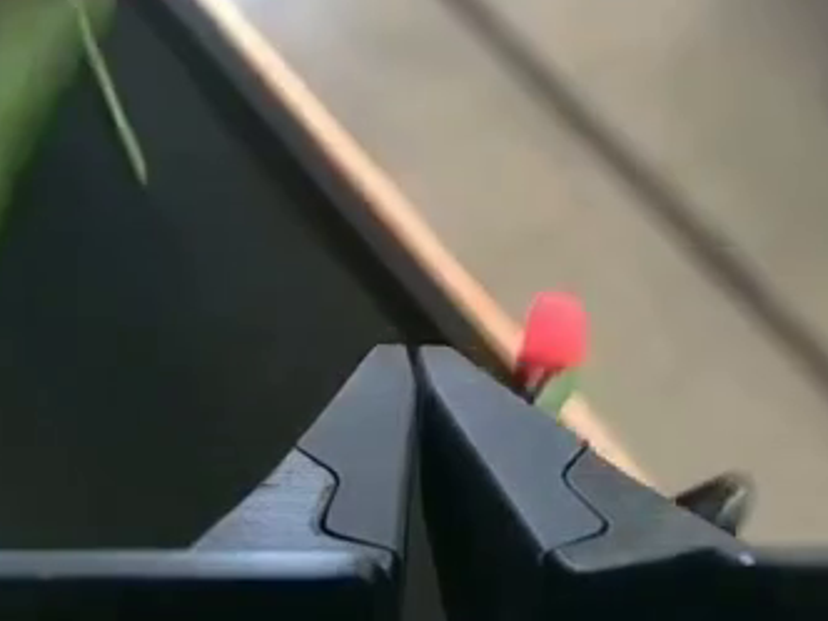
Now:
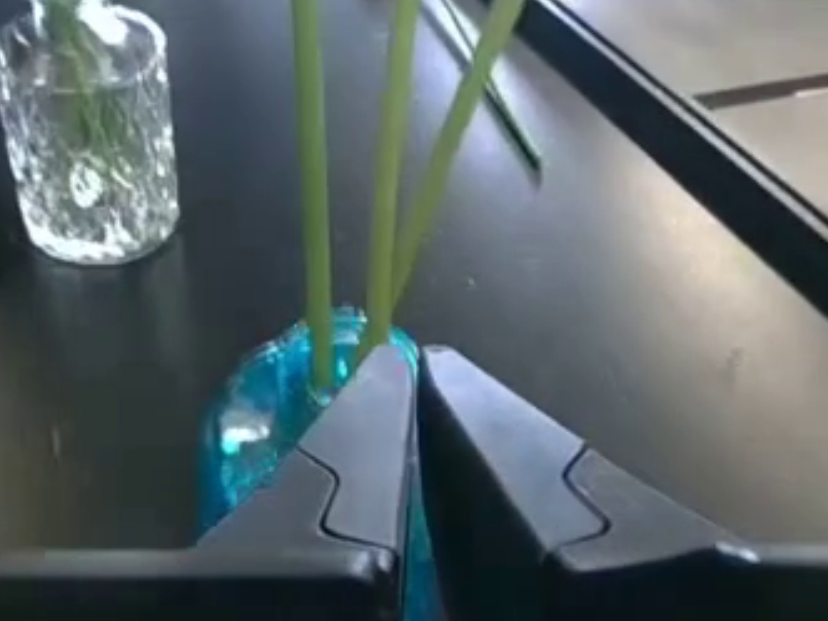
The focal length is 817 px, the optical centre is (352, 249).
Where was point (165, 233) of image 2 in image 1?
out of view
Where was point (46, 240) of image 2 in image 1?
out of view
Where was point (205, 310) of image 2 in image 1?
out of view
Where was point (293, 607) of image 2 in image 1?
on the gripper
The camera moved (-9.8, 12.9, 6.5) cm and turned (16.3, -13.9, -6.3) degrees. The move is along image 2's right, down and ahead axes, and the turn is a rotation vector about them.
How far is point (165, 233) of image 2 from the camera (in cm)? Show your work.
In image 1: out of view, so can't triangulate
Estimated depth ≈ 33.5 cm
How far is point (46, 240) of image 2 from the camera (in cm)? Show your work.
In image 1: out of view, so can't triangulate
Estimated depth ≈ 31.7 cm
